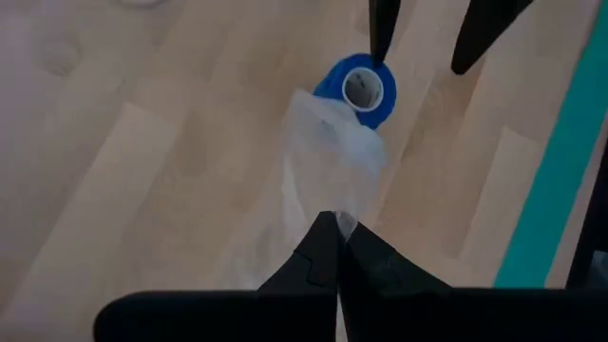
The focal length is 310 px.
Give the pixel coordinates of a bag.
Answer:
(332, 161)

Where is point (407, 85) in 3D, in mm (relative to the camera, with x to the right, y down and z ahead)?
(95, -84, 289)

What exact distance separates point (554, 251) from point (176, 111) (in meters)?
0.385

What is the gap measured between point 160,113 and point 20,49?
10.4cm

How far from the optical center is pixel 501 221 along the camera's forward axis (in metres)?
0.300

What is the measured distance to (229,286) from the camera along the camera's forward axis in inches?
9.49

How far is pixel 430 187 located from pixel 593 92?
0.230 meters

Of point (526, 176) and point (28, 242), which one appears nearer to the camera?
point (28, 242)

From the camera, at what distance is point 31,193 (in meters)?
0.216

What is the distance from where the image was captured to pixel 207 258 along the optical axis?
239 millimetres

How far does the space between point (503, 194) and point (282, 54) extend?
0.826 ft

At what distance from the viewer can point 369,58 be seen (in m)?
0.223

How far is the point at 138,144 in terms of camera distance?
0.235 metres

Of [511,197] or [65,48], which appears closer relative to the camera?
[65,48]

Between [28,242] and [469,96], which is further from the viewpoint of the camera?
[469,96]

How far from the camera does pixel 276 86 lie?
26.2cm

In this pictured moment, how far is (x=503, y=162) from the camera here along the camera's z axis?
1.005 ft

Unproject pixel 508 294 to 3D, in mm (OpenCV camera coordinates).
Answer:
(23, 14, 35)
